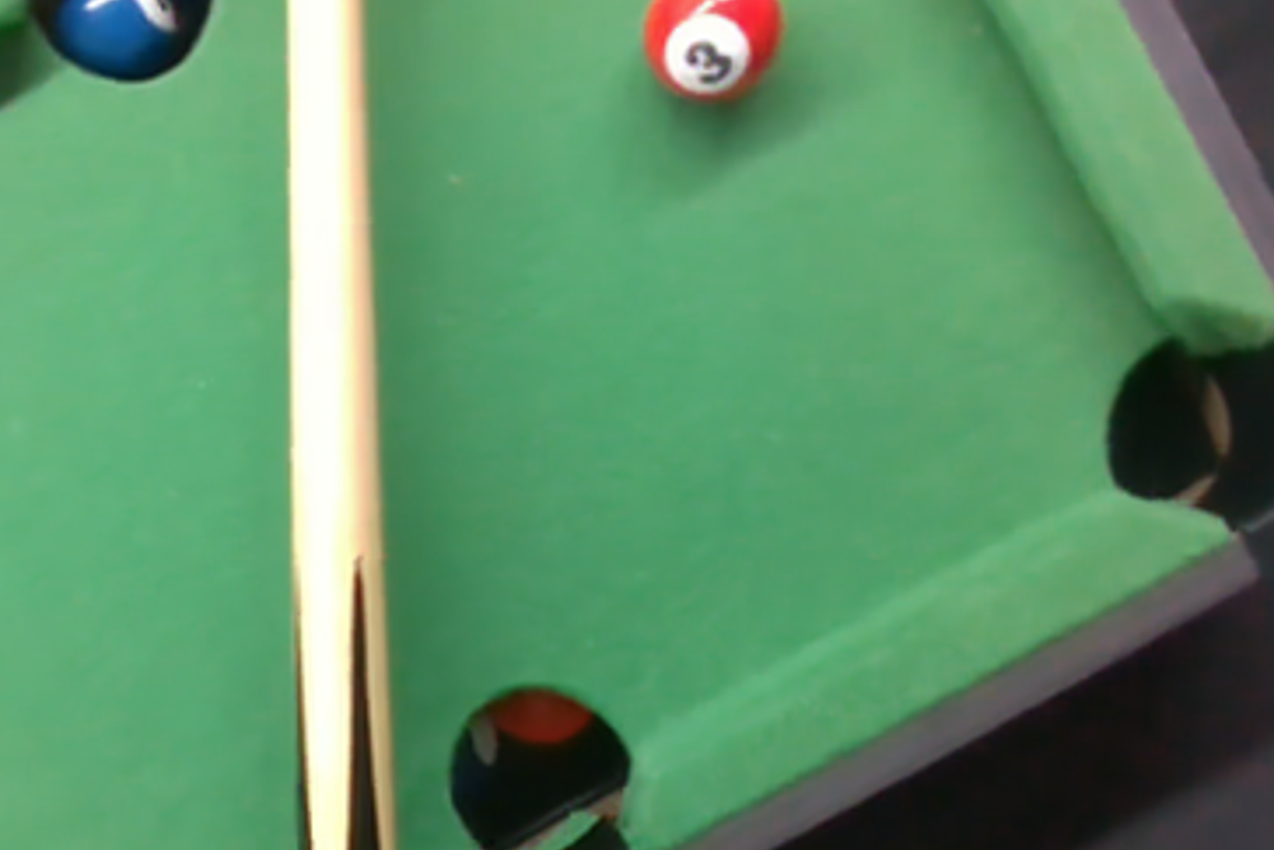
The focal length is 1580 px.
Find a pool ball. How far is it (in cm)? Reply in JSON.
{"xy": [719, 12], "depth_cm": 28.7}
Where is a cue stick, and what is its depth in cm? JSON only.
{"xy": [330, 166], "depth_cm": 28.0}
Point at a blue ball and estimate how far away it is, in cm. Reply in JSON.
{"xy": [120, 29], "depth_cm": 30.8}
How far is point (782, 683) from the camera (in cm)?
29.3
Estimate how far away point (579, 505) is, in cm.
30.5
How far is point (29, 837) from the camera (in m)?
0.30
